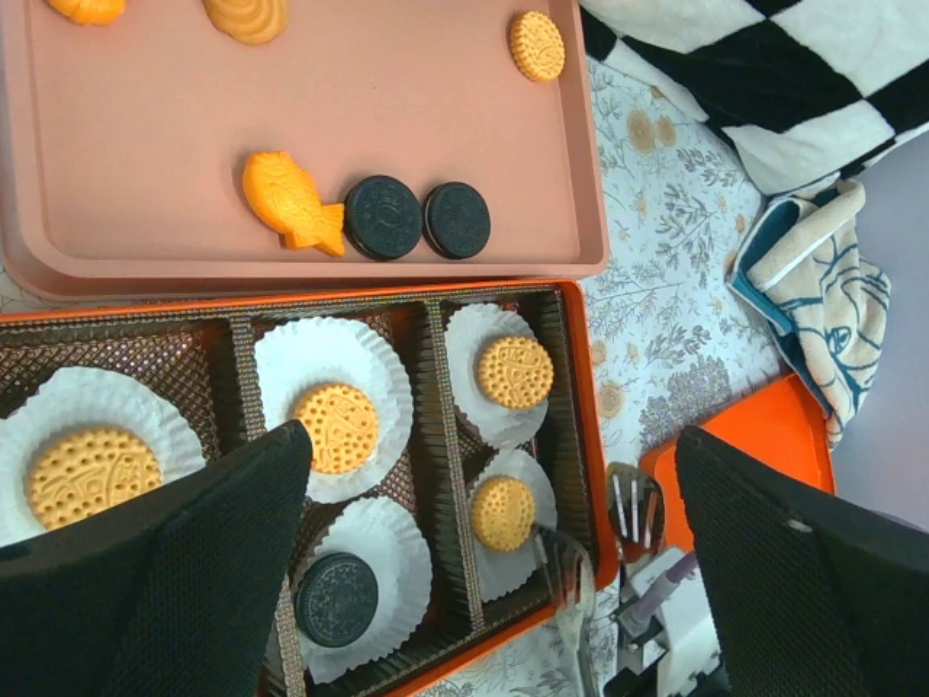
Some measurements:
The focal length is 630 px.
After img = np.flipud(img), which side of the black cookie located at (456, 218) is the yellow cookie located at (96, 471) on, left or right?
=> left
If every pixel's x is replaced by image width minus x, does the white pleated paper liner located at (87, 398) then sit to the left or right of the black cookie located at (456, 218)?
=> right
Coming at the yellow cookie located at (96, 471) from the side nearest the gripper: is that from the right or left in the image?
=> right
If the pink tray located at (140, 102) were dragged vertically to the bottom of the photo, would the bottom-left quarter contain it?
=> yes
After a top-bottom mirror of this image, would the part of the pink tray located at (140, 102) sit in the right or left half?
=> left
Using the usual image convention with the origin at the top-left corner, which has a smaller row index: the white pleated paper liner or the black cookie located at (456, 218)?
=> the black cookie
